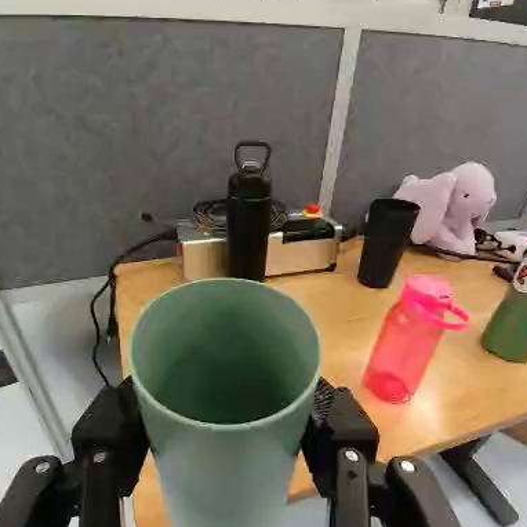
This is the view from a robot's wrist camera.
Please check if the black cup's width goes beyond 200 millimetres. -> No.
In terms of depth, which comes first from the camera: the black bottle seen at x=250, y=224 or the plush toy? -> black bottle
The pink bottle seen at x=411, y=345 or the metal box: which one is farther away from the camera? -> metal box
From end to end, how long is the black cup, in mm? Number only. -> 182
